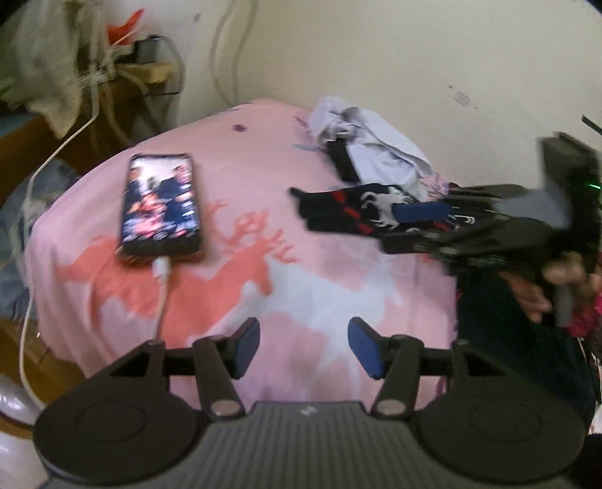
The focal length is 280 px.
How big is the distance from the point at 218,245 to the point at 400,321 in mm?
182

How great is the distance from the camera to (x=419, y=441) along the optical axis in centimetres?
4.6

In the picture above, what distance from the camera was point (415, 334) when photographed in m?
0.247

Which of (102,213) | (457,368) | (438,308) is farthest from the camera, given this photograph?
(438,308)

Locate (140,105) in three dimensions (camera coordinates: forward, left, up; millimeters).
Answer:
(443, 344, 319)

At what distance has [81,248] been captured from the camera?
0.177 metres

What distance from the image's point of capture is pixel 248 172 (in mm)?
333

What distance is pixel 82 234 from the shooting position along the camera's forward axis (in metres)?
0.186

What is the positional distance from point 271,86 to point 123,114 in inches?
13.78

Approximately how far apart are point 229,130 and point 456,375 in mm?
450

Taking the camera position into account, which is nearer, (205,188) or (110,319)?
(110,319)

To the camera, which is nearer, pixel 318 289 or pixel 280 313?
pixel 280 313

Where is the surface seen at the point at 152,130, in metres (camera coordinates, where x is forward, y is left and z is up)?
(0.527, 0.355, 0.294)

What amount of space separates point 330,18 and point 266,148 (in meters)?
0.386

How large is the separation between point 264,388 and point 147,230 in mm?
155

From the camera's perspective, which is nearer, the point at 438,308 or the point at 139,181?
the point at 139,181

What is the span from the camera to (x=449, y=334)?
263 millimetres

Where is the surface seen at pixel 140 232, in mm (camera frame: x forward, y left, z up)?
(202, 136, 22)

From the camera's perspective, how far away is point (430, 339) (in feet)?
0.818

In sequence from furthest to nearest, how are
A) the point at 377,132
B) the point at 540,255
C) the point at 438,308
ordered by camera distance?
1. the point at 377,132
2. the point at 438,308
3. the point at 540,255

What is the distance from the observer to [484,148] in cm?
53.4

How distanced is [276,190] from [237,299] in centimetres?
16.4

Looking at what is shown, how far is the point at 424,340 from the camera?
0.246m
